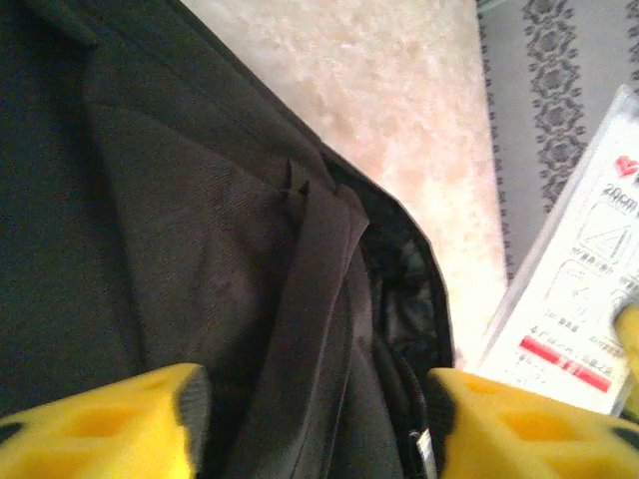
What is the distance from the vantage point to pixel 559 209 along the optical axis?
188mm

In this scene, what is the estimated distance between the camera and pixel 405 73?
0.50 metres

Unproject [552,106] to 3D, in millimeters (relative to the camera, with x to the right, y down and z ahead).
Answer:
(394, -224, 638)

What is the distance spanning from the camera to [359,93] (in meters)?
0.44

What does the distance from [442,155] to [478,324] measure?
10.23 inches

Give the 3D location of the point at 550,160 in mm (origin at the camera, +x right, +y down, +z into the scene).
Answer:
(399, -139, 653)

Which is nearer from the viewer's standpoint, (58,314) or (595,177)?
(58,314)

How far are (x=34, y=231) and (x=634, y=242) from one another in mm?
268

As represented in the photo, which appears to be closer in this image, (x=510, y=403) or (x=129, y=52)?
(x=510, y=403)

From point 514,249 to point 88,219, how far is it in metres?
0.73

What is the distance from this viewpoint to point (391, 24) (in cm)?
48.2

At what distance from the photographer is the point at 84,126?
0.17 m

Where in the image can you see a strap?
(319, 259)

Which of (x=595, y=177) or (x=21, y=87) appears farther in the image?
(x=595, y=177)

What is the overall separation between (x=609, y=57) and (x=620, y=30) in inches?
1.37

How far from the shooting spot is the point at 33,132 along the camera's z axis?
16.0 centimetres

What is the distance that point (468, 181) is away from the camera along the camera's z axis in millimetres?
586

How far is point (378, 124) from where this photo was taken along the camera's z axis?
0.46 meters
